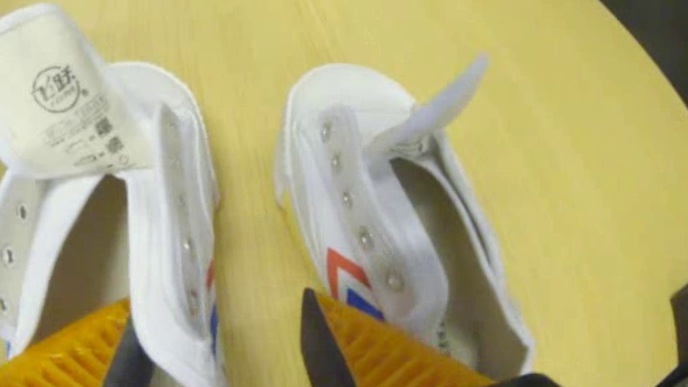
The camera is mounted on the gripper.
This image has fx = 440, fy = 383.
| camera depth of the spot at (292, 232) | 21.3 cm. |
| greater camera distance (the spot at (287, 314), the spot at (334, 18)) | The spot at (334, 18). |
| the spot at (519, 274) distance from viewpoint | 24.2 cm. |
| depth at the spot at (594, 186) | 29.2 cm. |
| depth of the spot at (276, 128) | 24.4 cm. |
| the spot at (204, 64) depth value | 25.1 cm. |
